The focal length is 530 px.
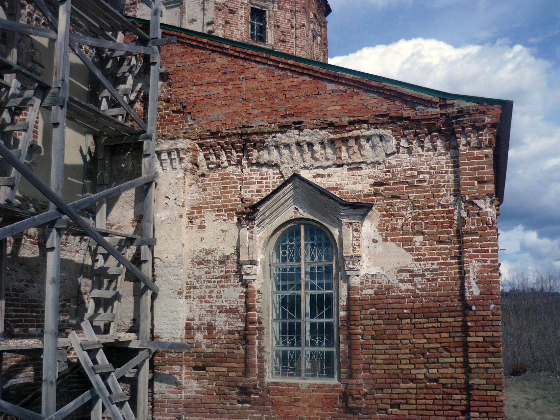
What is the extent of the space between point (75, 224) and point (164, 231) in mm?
1472

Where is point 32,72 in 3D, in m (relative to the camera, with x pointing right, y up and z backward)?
(-3.71, 2.07, -7.88)

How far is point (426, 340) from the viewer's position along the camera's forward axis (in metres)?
7.17

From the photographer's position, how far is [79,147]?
28.5ft

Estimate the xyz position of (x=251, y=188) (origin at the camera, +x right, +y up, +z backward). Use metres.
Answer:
(-0.44, 0.33, -8.21)

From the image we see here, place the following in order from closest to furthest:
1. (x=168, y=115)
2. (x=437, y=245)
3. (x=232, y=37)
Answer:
(x=437, y=245)
(x=168, y=115)
(x=232, y=37)

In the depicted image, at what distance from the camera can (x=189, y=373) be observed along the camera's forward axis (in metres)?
7.91

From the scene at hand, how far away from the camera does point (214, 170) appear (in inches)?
331

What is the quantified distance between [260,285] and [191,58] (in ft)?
13.1

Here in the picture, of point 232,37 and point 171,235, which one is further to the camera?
point 232,37

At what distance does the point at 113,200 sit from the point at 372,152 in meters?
4.29

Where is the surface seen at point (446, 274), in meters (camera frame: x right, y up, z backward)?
(2.27, -0.88, -7.25)

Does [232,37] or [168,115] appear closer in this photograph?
[168,115]

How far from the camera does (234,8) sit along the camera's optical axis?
15048 mm

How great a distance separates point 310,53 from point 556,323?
20150mm

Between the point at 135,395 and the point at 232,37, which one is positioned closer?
the point at 135,395

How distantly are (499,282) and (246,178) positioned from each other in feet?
12.9

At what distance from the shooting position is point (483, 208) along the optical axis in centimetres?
725

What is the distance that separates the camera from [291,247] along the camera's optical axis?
8025 mm

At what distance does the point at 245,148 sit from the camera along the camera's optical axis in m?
8.34

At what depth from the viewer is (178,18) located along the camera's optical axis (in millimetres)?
15013

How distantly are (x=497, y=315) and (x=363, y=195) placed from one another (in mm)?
2404

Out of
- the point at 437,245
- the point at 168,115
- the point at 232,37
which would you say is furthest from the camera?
the point at 232,37
